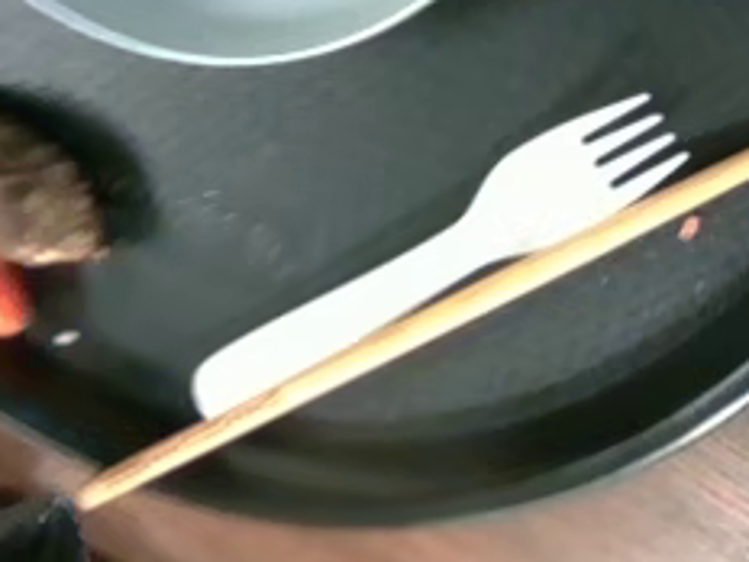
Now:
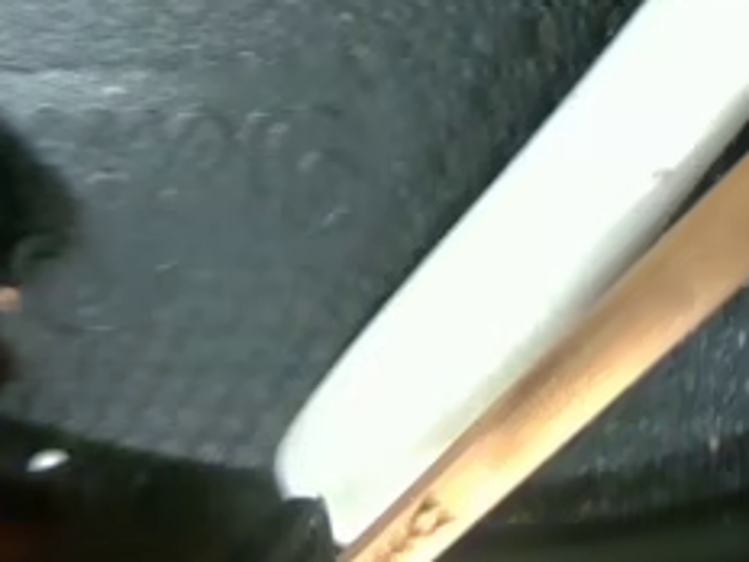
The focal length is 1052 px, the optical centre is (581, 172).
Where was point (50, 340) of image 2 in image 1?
[107, 280]
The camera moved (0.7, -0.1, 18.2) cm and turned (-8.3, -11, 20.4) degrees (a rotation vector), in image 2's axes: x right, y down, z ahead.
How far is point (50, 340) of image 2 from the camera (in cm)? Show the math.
In image 1: (107, 280)
Lens distortion: small
With the camera's turn undone = (107, 280) rotated by (8.3, 11, -20.4) degrees = (369, 241)
Shift in x = 369 − 50 = 319 px
Pixels from centre = 369 − 581 = -212 px
Depth = (focal length × move right − pixels from centre × move ahead) / shift = (1052 × 0.7 − (-212) × 18.2) / 319 = (736.4 − (-3858.4)) / 319 = 4594.8 / 319 = 14.4 cm
